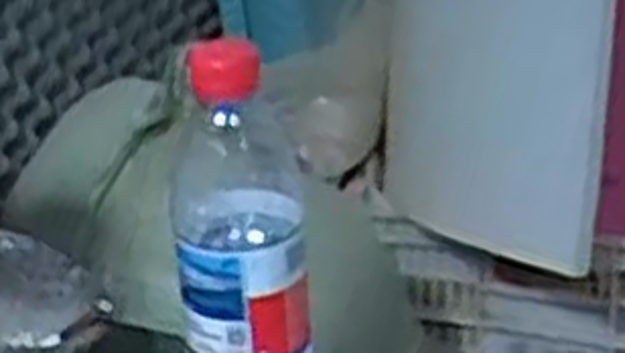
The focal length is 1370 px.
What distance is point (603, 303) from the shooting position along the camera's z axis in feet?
4.491

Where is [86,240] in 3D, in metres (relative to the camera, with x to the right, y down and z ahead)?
(-0.185, 0.053, 1.117)

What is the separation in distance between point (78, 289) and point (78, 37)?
636mm

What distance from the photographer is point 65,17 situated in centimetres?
129.4

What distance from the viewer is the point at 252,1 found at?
5.219 ft

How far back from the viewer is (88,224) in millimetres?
1106

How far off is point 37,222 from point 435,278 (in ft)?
1.448

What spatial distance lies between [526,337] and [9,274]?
31.02 inches

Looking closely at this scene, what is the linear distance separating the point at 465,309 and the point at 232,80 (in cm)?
84.0

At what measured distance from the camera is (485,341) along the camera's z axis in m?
1.446

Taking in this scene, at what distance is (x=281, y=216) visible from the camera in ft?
2.242

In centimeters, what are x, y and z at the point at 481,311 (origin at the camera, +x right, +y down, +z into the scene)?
(17.0, 13.6, 141.3)

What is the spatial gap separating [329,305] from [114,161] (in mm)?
395

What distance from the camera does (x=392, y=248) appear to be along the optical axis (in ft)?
4.570

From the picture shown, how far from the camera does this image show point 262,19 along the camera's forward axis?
5.220 feet

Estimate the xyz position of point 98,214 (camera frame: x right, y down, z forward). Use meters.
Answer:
(-0.172, 0.030, 1.093)

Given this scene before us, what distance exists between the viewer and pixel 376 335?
1481 millimetres
